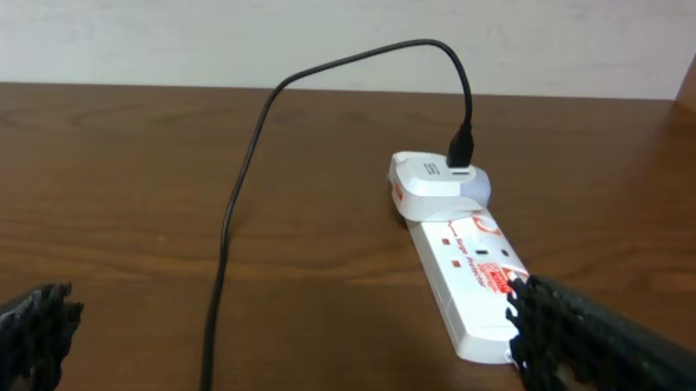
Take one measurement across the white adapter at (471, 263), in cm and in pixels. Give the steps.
Real span ≈ 15.2 cm
Edge pixels: (426, 154), (510, 356)
Apparent span = √((510 - 426)² + (356 - 154)²) = 219 px
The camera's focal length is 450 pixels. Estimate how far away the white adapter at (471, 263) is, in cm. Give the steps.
Depth = focal length × real span / apparent span = 450 × 15.2 / 219 = 31.2 cm
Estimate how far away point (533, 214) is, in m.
0.38
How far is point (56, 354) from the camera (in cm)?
9.2
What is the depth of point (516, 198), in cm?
40.3
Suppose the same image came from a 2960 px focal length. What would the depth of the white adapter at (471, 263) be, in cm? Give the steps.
Depth = focal length × real span / apparent span = 2960 × 15.2 / 219 = 205.4 cm
